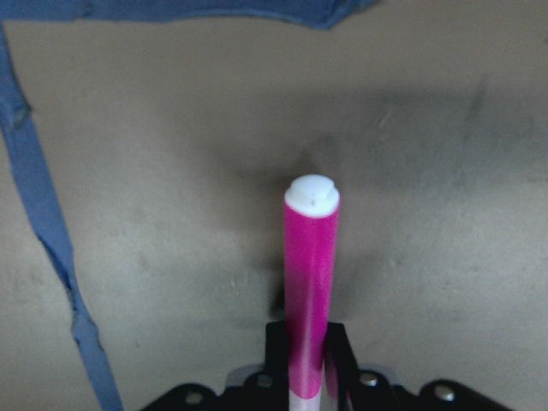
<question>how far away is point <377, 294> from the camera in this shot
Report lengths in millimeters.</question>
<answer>About 151mm</answer>
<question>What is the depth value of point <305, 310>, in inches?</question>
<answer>About 5.1in</answer>
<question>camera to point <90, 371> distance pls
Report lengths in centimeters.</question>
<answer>About 16.3cm</answer>
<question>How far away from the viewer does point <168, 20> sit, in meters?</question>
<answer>About 0.088m</answer>
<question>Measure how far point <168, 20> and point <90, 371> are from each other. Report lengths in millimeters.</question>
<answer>About 144mm</answer>
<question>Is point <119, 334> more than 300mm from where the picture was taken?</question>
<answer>No</answer>
